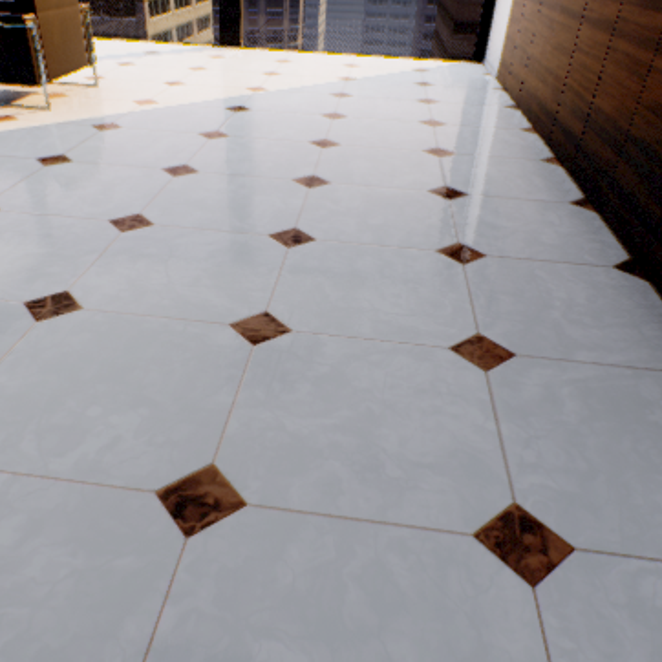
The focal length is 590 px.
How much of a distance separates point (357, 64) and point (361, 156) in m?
3.30

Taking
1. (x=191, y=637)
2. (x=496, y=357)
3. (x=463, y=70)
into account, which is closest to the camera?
(x=191, y=637)

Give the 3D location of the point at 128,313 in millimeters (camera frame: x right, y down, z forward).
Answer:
(-715, -63, 2024)

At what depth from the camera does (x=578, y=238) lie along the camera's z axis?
2815 millimetres

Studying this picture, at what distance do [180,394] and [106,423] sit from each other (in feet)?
0.72

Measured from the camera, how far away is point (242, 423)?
1608mm

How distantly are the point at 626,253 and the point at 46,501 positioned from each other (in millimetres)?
2533

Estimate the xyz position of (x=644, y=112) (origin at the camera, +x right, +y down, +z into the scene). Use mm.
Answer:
(1378, -969, 2659)

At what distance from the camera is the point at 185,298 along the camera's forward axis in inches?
83.8

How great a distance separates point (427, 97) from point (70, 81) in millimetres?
3156

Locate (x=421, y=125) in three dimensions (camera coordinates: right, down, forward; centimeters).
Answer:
(67, -154, 441)

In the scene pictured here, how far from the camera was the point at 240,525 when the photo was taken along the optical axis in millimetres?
1329

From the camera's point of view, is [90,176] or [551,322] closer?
[551,322]

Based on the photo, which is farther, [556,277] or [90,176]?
[90,176]

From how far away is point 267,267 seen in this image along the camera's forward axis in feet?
7.79

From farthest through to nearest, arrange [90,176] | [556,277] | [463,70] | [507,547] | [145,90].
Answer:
[463,70] > [145,90] > [90,176] > [556,277] > [507,547]

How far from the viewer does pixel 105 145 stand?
11.8ft

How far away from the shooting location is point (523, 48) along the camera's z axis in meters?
5.00

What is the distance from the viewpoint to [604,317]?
2223 mm

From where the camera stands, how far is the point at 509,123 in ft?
15.1

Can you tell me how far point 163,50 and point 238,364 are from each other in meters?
6.08

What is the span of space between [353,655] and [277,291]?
4.49 feet

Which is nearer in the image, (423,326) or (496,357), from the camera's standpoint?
(496,357)
